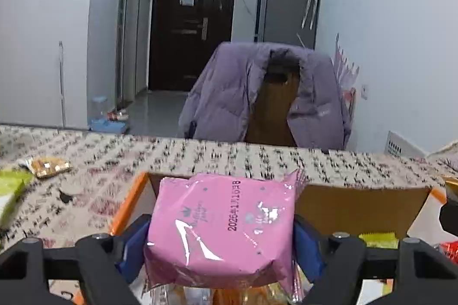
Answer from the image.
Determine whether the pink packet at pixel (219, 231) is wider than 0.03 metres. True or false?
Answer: true
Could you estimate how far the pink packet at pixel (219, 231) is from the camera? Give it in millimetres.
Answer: Maybe 133 millimetres.
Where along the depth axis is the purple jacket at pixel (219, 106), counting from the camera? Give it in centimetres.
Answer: Approximately 111.9 centimetres.
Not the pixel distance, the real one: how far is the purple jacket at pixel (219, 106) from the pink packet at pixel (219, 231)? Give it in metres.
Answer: About 0.999 metres apart.
